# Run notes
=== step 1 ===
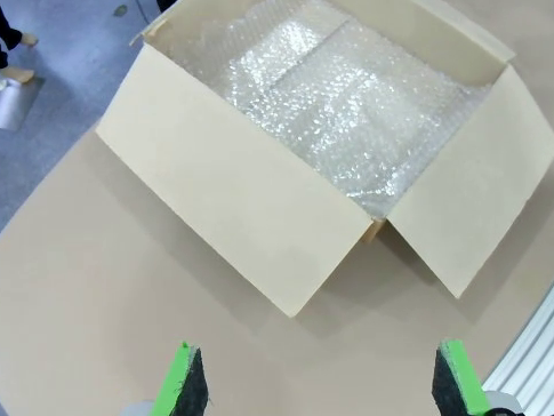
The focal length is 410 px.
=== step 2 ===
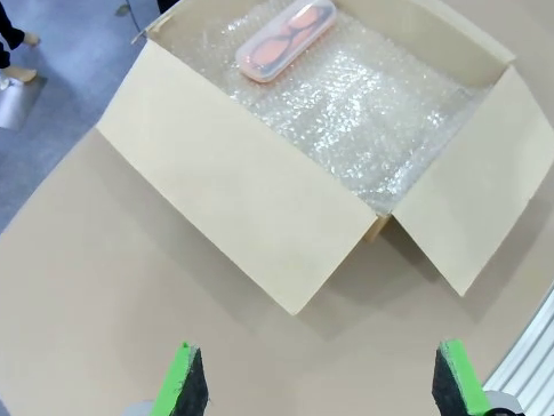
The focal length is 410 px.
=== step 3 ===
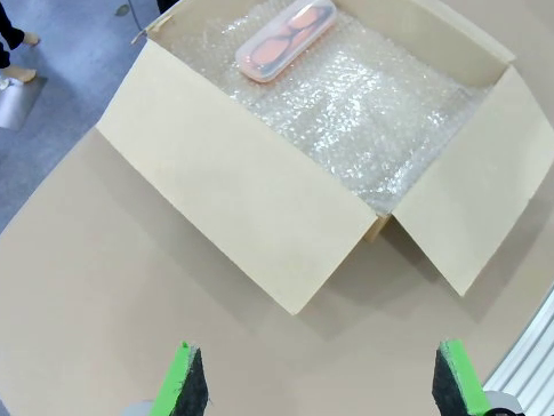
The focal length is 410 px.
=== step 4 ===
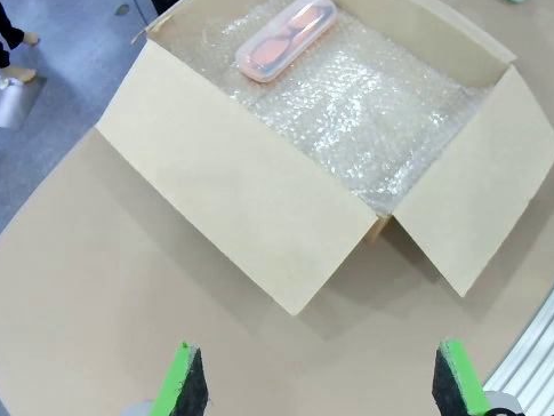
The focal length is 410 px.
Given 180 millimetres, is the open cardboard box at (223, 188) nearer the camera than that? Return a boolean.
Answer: False
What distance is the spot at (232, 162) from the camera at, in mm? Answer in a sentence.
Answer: The camera sees the spot at (232, 162) at a depth of 414 millimetres.
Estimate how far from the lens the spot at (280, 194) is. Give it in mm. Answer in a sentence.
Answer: From where the picture was taken, the spot at (280, 194) is about 396 millimetres away.
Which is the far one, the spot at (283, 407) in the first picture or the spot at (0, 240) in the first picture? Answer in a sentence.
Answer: Comparing how far the spot at (283, 407) in the first picture and the spot at (0, 240) in the first picture are from the camera, the farther is the spot at (0, 240) in the first picture.
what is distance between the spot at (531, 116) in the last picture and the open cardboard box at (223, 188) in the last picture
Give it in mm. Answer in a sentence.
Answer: The vector from the spot at (531, 116) in the last picture to the open cardboard box at (223, 188) in the last picture has a length of 357 millimetres.
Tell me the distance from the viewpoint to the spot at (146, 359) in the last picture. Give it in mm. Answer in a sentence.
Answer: The spot at (146, 359) in the last picture appears at a camera distance of 444 millimetres.
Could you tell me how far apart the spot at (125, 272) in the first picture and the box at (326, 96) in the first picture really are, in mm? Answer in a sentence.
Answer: The segment joining the spot at (125, 272) in the first picture and the box at (326, 96) in the first picture has a length of 332 millimetres.
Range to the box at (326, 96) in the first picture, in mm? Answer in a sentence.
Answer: The distance between the camera and the box at (326, 96) in the first picture comes out to 514 millimetres.
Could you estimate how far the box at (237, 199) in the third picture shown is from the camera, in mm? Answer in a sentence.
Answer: In camera coordinates, the box at (237, 199) in the third picture shown has a depth of 413 millimetres.
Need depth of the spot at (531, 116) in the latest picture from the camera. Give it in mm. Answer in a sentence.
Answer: The depth of the spot at (531, 116) in the latest picture is 406 millimetres.
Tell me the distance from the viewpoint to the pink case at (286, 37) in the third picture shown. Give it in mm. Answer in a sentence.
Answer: The distance between the lens and the pink case at (286, 37) in the third picture shown is 524 millimetres.
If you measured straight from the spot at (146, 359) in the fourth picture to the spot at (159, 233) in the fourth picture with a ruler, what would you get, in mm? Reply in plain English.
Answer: Straight-line distance, the spot at (146, 359) in the fourth picture to the spot at (159, 233) in the fourth picture: 151 millimetres.
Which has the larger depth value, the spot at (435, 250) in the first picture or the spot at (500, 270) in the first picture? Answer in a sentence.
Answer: Checking the spot at (435, 250) in the first picture against the spot at (500, 270) in the first picture, the farther from the camera turns out to be the spot at (500, 270) in the first picture.
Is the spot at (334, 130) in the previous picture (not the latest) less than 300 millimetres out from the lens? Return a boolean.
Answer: False
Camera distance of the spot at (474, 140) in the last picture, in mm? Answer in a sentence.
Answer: The spot at (474, 140) in the last picture sits 382 millimetres from the camera.
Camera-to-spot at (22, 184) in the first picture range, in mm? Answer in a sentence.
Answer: The spot at (22, 184) in the first picture is at a depth of 1686 millimetres.
